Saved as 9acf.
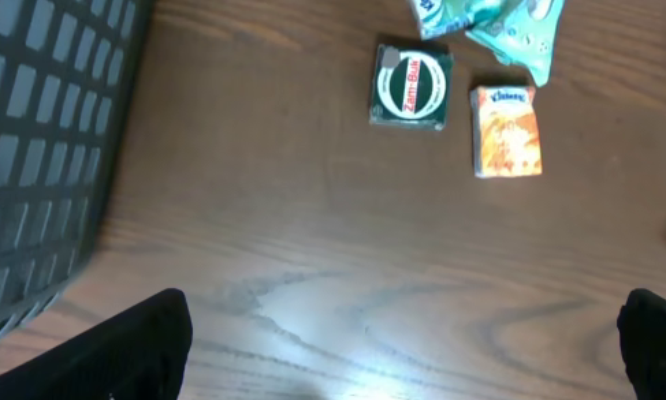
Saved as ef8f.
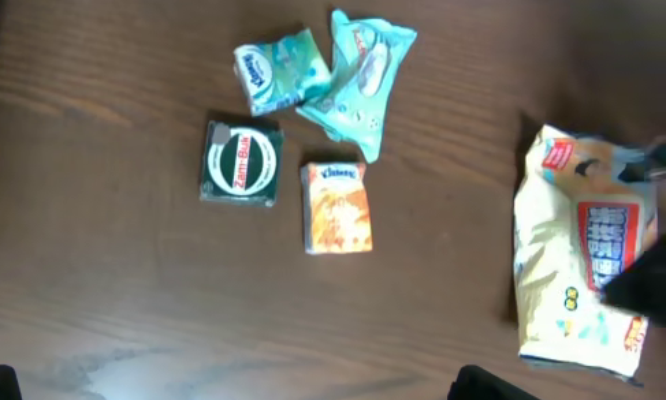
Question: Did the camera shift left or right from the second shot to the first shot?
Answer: Left

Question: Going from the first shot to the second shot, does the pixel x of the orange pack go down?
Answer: Yes

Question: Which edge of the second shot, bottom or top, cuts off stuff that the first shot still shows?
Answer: Bottom

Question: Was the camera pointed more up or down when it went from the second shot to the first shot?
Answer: Down

